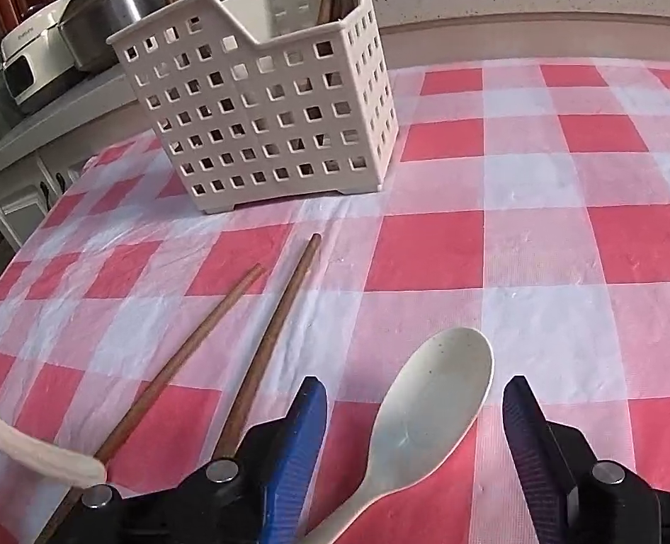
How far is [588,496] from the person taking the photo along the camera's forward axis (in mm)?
64

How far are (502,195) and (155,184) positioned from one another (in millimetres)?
318

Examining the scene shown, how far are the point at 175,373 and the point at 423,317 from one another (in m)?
0.13

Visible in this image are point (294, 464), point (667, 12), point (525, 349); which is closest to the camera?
point (294, 464)

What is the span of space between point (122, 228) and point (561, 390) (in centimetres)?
35.2

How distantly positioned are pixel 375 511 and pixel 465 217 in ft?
0.51

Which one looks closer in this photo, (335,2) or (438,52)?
(335,2)

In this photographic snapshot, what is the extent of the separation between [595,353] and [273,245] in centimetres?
18.2

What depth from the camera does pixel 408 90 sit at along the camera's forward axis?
372 millimetres

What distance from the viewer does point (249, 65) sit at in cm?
21.7

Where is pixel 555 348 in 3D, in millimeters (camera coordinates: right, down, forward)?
(85, 30, 153)

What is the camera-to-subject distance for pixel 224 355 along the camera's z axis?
0.674ft

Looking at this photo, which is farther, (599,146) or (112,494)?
(599,146)

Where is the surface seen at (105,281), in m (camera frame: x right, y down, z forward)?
(-0.175, 0.006, 0.299)

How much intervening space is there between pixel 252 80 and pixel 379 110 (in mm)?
80

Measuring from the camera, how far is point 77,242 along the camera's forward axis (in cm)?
37.2

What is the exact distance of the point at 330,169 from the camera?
0.26 m

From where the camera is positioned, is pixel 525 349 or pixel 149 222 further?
pixel 149 222

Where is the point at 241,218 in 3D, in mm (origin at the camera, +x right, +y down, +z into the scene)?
(-64, -36, 291)

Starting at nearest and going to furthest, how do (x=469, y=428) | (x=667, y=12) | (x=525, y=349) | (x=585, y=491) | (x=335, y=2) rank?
(x=585, y=491), (x=469, y=428), (x=525, y=349), (x=335, y=2), (x=667, y=12)

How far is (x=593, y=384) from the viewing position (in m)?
0.14

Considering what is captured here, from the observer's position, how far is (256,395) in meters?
0.18

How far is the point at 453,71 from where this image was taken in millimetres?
384
